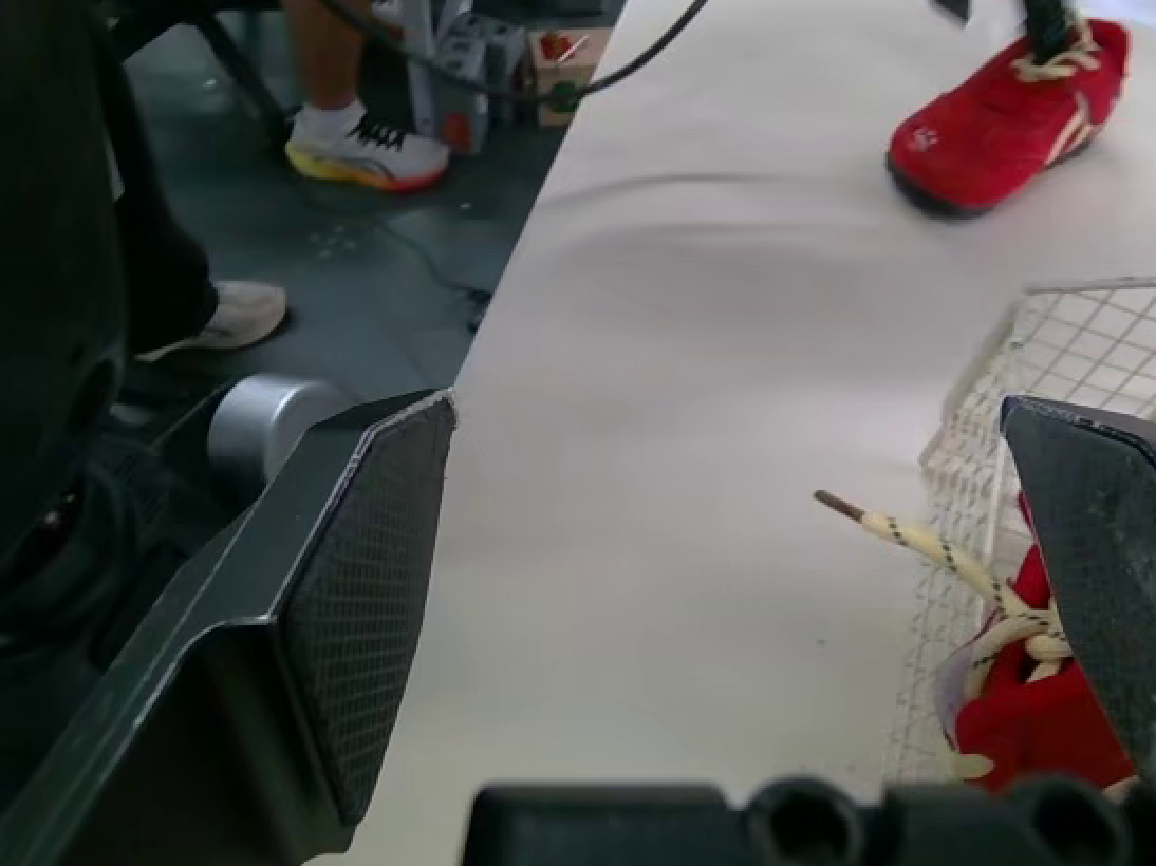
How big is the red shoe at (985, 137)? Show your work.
Real size ≈ 15.3 cm
Edge pixels: (903, 193), (1128, 43)
Size in the image = √((1128 - 903)² + (193 - 43)²) = 270 px
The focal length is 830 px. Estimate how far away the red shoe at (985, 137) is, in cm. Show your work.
Distance = focal length × real size / size in the image = 830 × 15.3 / 270 = 47.0 cm
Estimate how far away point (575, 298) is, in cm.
38.0
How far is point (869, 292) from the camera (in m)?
0.398
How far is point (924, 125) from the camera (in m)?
0.432
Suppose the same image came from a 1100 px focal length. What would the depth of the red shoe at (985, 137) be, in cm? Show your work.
Distance = focal length × real size / size in the image = 1100 × 15.3 / 270 = 62.3 cm
